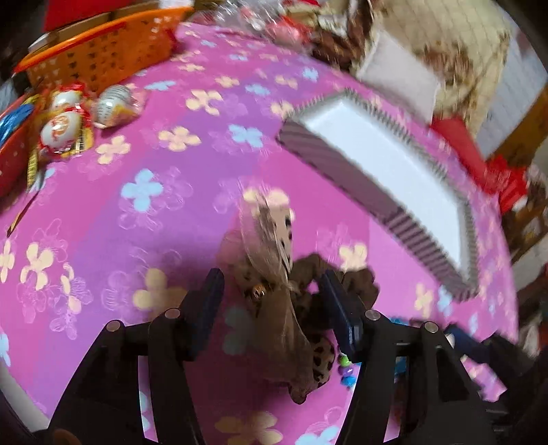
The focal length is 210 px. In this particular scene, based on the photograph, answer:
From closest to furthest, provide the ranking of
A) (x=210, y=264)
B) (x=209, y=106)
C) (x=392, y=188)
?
(x=210, y=264) < (x=209, y=106) < (x=392, y=188)

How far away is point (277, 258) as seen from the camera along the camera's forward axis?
0.432ft

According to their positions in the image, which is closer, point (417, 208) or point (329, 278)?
point (329, 278)

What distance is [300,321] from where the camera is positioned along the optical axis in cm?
11.8

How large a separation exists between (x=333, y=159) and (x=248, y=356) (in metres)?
0.182

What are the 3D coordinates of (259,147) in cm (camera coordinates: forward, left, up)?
(21.3, 1.2, 8.2)

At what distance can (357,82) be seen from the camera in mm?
503

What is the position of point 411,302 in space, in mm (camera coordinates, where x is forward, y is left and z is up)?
(173, -146, -81)

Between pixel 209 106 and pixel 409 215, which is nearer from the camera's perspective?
pixel 409 215

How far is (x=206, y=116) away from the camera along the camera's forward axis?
0.215m

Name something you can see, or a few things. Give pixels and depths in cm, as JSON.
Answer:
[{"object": "leopard bow scrunchie", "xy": [274, 274], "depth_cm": 12.7}, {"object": "striped box", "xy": [394, 171], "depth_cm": 27.3}]

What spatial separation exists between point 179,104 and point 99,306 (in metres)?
0.233

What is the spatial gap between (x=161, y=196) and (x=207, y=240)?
55 millimetres

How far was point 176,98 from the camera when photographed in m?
0.217

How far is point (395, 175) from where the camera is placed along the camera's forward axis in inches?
10.58

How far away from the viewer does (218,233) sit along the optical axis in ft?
0.503

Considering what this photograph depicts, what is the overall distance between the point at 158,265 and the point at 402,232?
228mm

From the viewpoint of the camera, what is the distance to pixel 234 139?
0.682 feet
